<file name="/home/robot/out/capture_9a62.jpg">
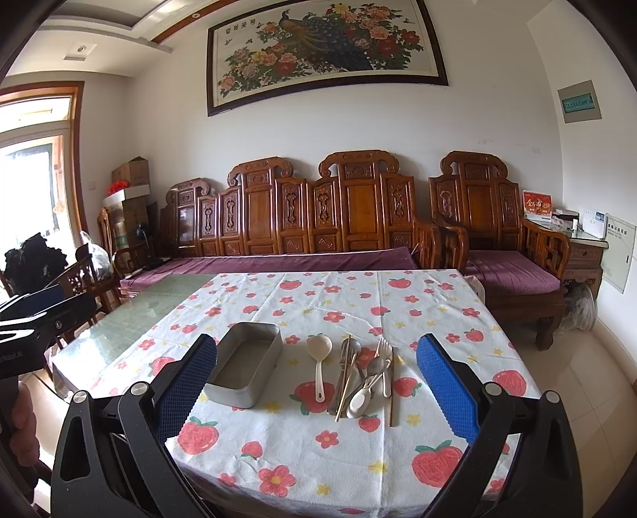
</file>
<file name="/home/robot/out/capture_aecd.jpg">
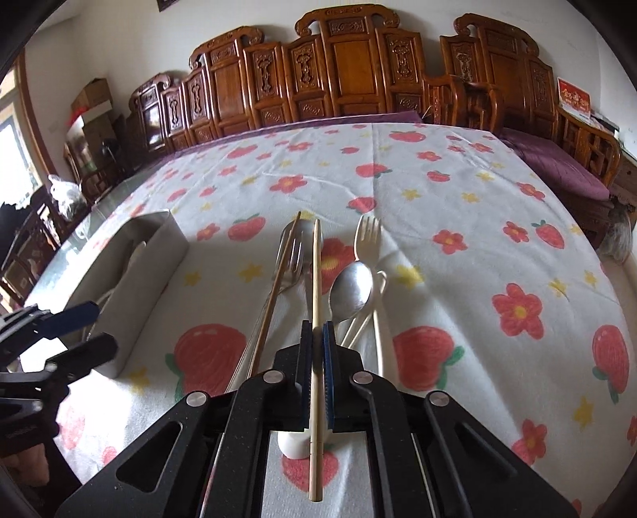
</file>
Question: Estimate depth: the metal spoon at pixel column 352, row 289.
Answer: 0.18 m

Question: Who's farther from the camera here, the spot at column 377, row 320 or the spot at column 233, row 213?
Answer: The spot at column 233, row 213

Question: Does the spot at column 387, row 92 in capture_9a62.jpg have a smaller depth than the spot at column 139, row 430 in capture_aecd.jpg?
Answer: No

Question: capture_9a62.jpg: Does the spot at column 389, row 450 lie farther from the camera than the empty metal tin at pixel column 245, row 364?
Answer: No

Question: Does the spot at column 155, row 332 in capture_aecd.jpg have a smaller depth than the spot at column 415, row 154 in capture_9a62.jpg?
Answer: Yes

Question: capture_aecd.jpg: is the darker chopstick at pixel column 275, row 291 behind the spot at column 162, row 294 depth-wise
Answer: No

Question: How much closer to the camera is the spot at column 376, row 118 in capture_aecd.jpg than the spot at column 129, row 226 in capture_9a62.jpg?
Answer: 0.72 m

